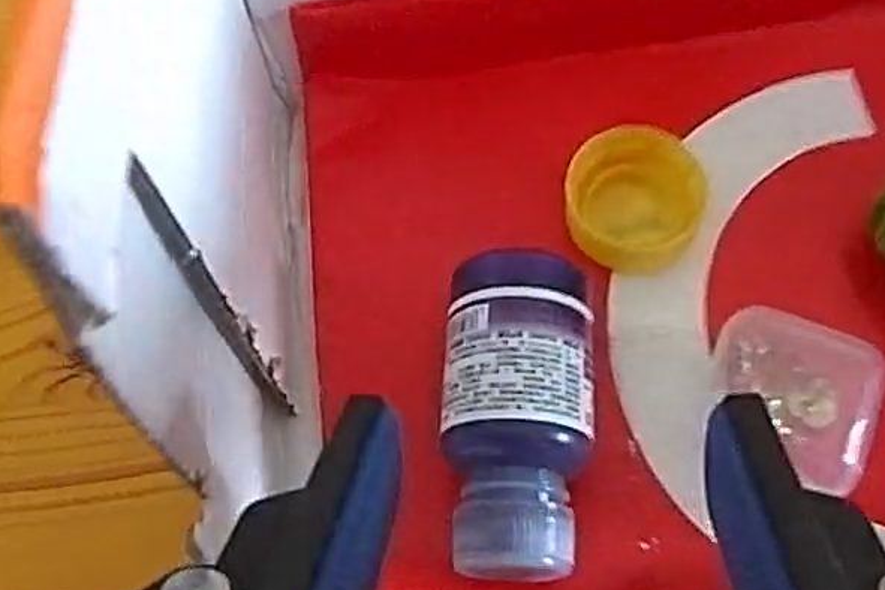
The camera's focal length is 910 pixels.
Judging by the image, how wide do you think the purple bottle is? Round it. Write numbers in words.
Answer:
One inch.
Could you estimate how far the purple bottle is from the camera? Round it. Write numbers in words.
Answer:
Six inches.
